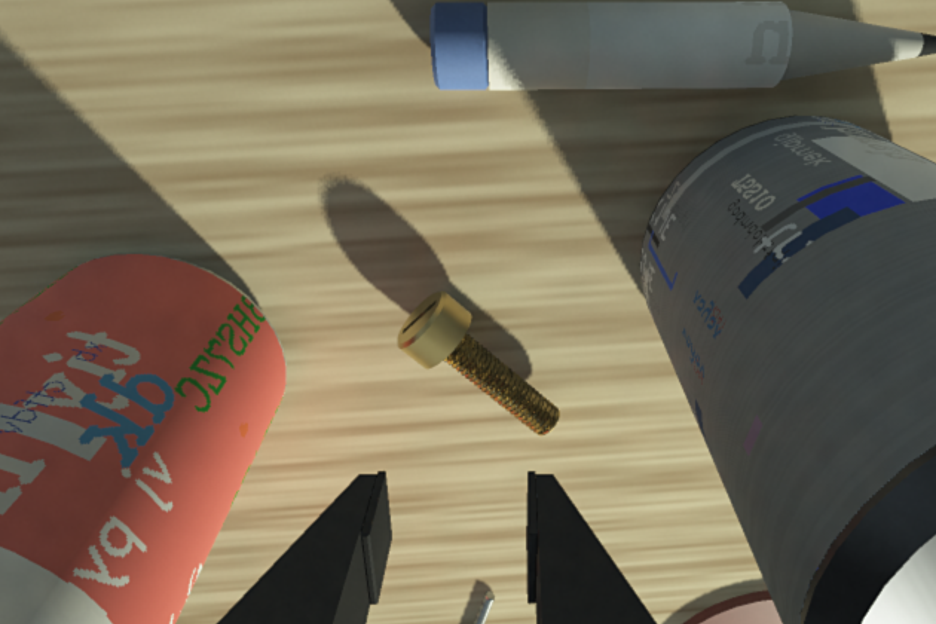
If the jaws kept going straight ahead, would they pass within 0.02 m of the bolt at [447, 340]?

yes

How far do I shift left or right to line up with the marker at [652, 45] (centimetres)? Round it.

4 cm to the right

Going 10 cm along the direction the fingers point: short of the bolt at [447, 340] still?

no

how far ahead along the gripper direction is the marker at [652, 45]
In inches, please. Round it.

2 in

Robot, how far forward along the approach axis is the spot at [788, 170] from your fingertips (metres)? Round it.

0.03 m

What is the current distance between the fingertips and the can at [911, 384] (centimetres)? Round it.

8 cm

